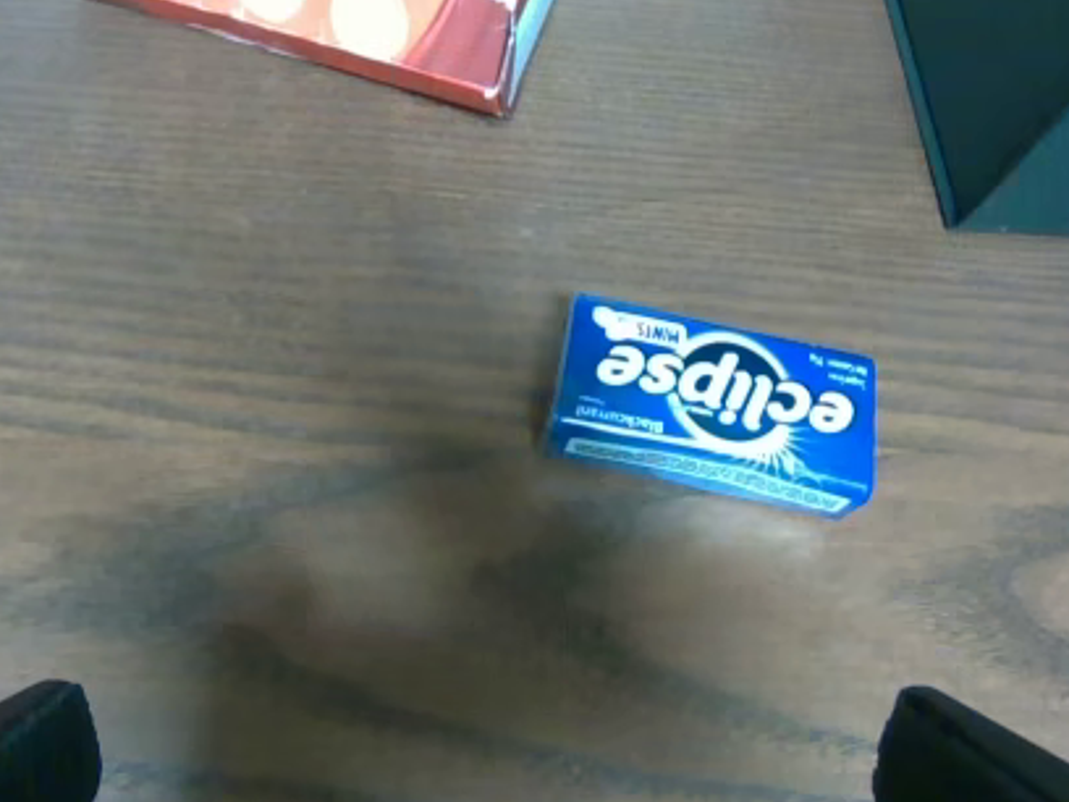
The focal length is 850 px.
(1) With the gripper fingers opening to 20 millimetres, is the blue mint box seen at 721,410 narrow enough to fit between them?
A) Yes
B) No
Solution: B
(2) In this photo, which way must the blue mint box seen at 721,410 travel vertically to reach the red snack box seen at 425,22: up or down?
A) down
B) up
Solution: B
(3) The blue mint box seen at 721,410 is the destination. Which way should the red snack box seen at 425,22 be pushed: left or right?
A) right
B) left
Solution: A
